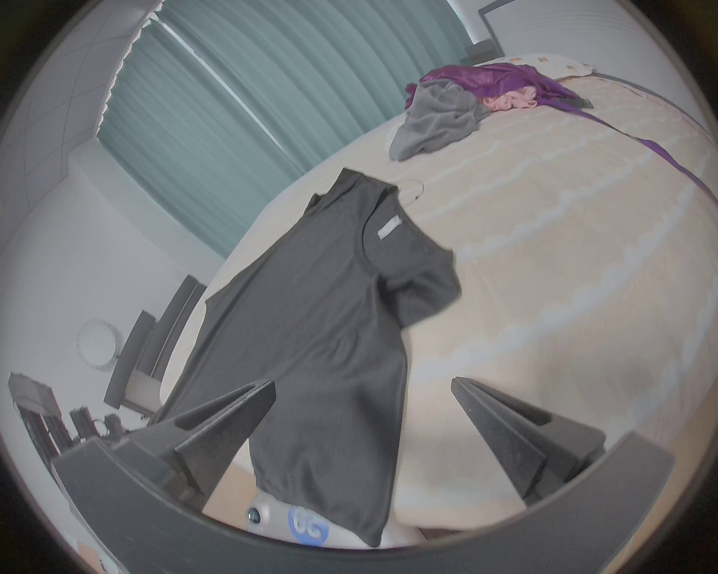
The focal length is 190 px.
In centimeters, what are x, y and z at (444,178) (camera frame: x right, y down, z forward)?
(11.3, -14.3, 22.3)

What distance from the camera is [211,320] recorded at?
1.406ft

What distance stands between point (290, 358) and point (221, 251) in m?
2.749

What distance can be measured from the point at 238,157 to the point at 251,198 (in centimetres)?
42.4

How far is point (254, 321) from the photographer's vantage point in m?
0.280

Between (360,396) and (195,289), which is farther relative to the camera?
(195,289)

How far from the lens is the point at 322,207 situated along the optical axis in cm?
39.6

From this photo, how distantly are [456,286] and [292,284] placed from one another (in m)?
0.220

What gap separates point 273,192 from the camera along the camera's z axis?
1.618 meters

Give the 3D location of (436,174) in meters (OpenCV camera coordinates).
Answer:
(0.109, -0.158, 0.239)

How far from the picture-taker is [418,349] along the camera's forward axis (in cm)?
12.3

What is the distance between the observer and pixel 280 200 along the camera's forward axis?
1.003 m

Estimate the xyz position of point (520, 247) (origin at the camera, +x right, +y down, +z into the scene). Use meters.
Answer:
(0.123, -0.030, 0.119)

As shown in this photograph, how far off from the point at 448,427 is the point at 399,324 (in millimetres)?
75

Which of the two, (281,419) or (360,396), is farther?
(281,419)

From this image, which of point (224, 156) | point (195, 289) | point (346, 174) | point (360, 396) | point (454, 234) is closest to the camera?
point (360, 396)

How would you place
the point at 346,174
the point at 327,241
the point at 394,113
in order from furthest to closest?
1. the point at 394,113
2. the point at 346,174
3. the point at 327,241

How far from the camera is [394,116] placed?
1115 millimetres

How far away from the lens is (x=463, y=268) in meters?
0.138

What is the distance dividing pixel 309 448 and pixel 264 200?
2.047m

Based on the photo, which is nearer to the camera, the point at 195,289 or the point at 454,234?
the point at 454,234

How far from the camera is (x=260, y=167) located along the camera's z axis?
56.26 inches

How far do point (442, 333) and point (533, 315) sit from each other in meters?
0.059
